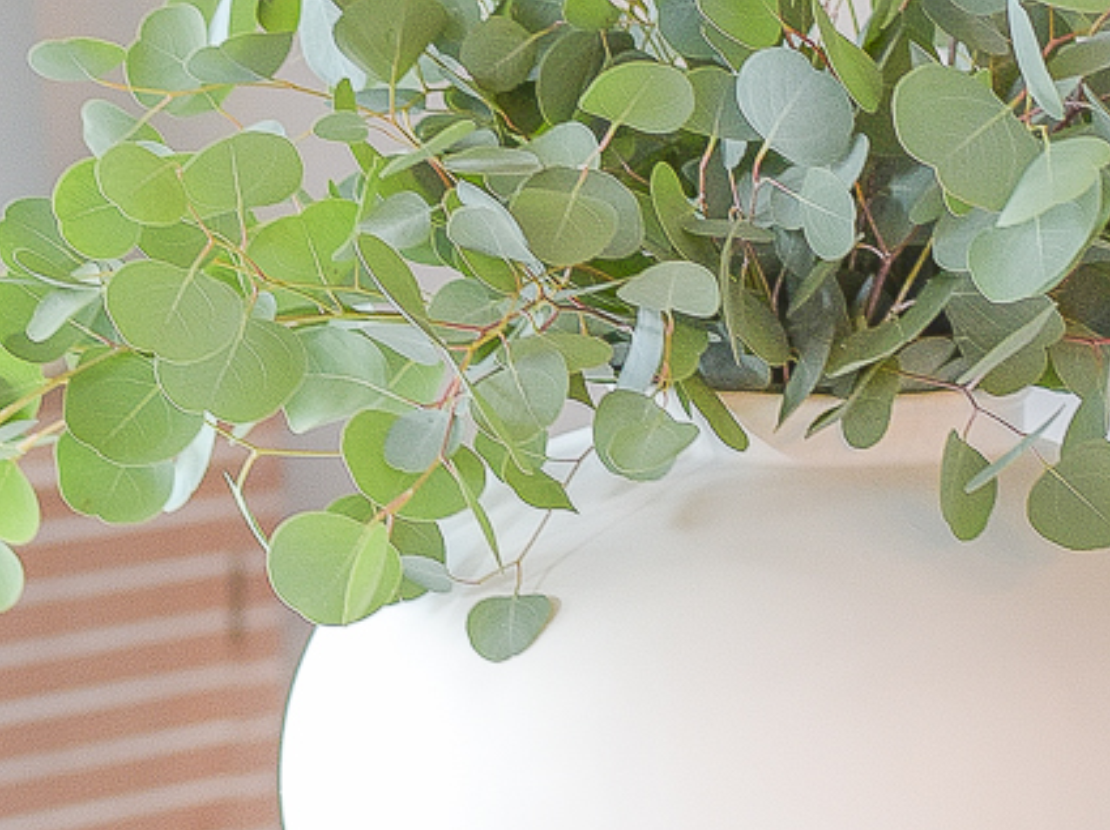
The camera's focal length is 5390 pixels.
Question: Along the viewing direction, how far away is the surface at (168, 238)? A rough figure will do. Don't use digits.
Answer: One hundred sixty-nine centimetres.

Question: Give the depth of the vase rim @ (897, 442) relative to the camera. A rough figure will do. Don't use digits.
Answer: One hundred seventy-eight centimetres.

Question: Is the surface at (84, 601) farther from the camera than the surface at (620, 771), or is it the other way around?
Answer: The surface at (84, 601).

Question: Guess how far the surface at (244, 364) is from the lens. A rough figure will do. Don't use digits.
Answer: One hundred sixty-eight centimetres.

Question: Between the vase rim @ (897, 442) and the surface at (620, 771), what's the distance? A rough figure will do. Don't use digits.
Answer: Fifteen centimetres.

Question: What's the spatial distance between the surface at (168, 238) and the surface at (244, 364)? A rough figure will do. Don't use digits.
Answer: Five centimetres.

